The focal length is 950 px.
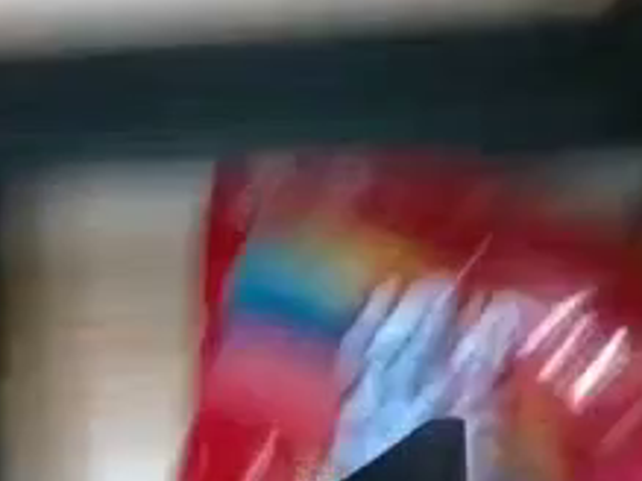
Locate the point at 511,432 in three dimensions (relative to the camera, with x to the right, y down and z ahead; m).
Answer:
(0.025, 0.026, 0.124)

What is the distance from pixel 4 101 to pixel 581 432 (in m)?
0.096

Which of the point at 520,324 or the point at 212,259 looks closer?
the point at 520,324

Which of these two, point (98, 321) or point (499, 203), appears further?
point (98, 321)

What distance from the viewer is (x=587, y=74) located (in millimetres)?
125

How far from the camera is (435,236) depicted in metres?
0.132

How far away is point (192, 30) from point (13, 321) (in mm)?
57

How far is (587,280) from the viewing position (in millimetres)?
123

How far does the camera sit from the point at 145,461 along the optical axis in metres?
0.159

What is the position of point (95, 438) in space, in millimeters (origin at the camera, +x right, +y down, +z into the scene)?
(-35, 32, 162)

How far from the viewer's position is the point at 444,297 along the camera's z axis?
0.129m

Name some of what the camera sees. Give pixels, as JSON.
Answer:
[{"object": "packet", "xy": [482, 438]}]

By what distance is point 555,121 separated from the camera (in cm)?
12.6

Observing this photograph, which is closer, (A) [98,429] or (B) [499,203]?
(B) [499,203]

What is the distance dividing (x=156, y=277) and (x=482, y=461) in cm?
6.1

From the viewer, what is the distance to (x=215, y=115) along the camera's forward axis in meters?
0.144

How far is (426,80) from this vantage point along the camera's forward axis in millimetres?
132

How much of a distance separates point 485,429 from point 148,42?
0.245ft
